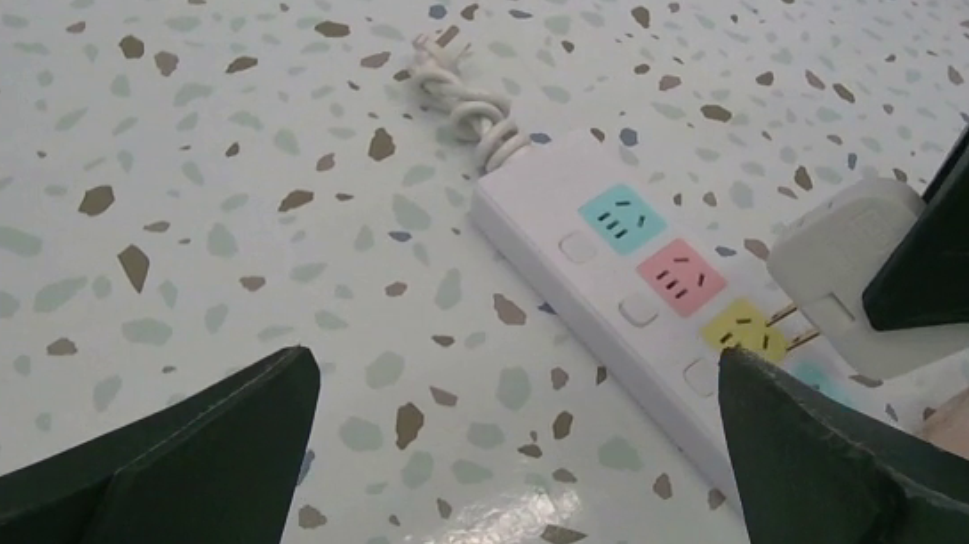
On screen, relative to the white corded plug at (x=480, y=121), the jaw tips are lower.
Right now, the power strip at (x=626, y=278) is 18.4 cm from the gripper tips.
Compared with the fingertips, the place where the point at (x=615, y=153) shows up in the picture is higher.
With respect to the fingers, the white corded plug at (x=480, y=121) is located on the left.
